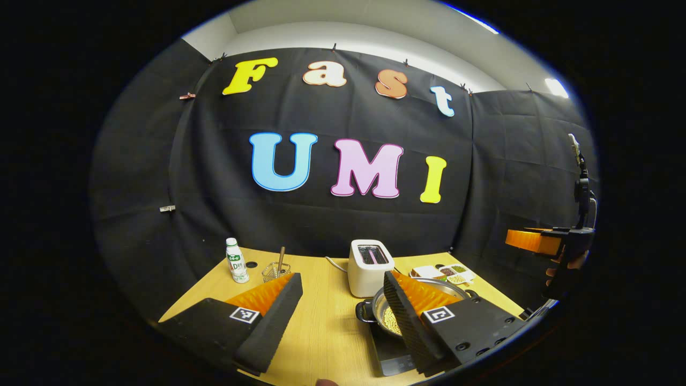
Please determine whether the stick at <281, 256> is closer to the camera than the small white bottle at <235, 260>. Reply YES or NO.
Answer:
NO
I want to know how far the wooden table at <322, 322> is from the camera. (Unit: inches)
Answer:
Roughly 15.0in.
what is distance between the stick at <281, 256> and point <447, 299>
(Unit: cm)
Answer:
Just about 57.7cm.
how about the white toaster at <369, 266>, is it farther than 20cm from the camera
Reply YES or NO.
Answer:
YES
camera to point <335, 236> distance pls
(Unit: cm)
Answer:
Point <335, 236> sits about 88.5cm away.
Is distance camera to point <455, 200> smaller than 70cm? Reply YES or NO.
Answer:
NO
